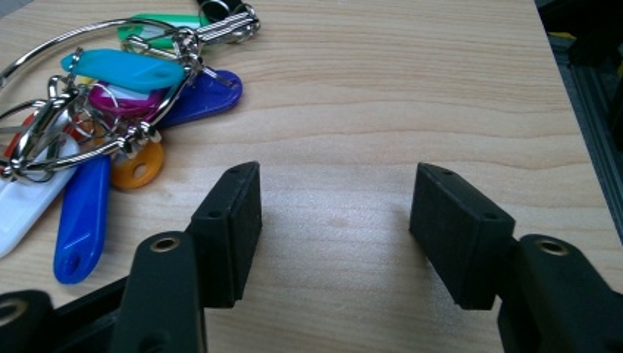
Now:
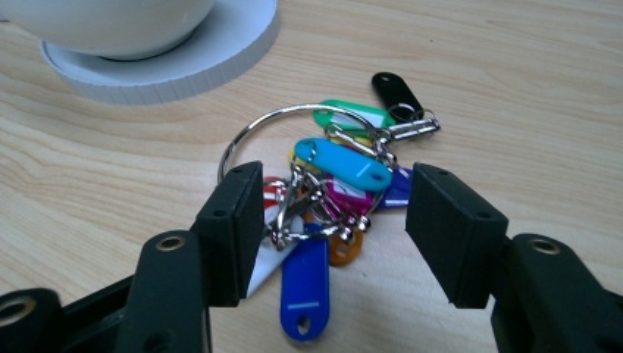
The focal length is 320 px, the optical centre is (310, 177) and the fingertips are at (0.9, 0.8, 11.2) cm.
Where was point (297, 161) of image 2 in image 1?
[78, 79]
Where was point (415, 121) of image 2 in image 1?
[228, 18]
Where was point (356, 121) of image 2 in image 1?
[160, 29]
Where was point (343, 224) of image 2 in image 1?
[117, 135]
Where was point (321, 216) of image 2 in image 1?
[93, 133]
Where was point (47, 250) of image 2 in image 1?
out of view
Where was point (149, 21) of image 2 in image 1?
out of view
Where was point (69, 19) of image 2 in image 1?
out of view
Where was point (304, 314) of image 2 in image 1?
[77, 252]
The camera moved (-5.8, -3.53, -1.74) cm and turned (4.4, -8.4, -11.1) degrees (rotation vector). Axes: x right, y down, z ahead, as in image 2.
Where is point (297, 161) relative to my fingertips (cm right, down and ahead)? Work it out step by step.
Match in image 1: (78, 79)
Lens distortion: small
Without the rotation = (78, 79) rotated by (-4.4, 8.4, 11.1) degrees = (165, 78)
Disparity in x = 165 - 297 = -132 px
Pixels from centre = 165 - 310 = -145 px
Depth = (focal length × move right - pixels from centre × move ahead) / disparity = (320 × (-5.8) - (-145) × (-1.74)) / (-132) = (-1856 - 252.3) / (-132) = -2108.3 / (-132) = 16.0 cm
Right of the camera = (x - centre x) × depth / focal length = (297 - 310) × 16.0 / 320 = -0.7 cm
Down from the camera = (y - centre y) × depth / focal length = (161 - 177) × 16.0 / 320 = -0.8 cm
Offset = (right, down, depth) - fingertips = (-0.7, -0.8, 16.0) - (0.9, 0.8, 11.2) = (-1.6, -1.6, 4.8) cm
If I closed now, would that point be between the fingertips? no
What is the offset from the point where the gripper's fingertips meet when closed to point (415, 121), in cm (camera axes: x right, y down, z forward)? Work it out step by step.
Match in image 1: (228, 18)
Lens distortion: small
Without the rotation = (228, 18) rotated by (-4.4, 8.4, 11.1) degrees = (306, 43)
Disparity in x = 306 - 415 = -109 px
Pixels from centre = 306 - 310 = -4 px
Depth = (focal length × move right - pixels from centre × move ahead) / disparity = (320 × (-5.8) - (-4) × (-1.74)) / (-109) = (-1856 - 6.96) / (-109) = -1862.96 / (-109) = 17.1 cm
Right of the camera = (x - centre x) × depth / focal length = (415 - 310) × 17.1 / 320 = 5.6 cm
Down from the camera = (y - centre y) × depth / focal length = (121 - 177) × 17.1 / 320 = -3.0 cm
Offset = (right, down, depth) - fingertips = (5.6, -3.0, 17.1) - (0.9, 0.8, 11.2) = (4.7, -3.8, 5.9) cm
If I closed now, would that point be between the fingertips? no
